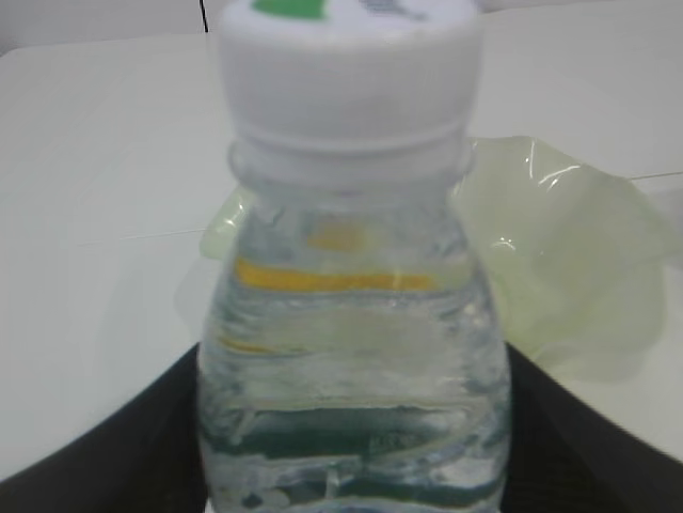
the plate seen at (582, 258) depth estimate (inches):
10.7
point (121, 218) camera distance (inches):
15.0
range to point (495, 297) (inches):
11.3
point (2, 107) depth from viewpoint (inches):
23.5
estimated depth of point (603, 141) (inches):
17.7
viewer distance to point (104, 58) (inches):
29.4
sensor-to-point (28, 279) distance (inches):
12.8
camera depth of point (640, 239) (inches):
9.6
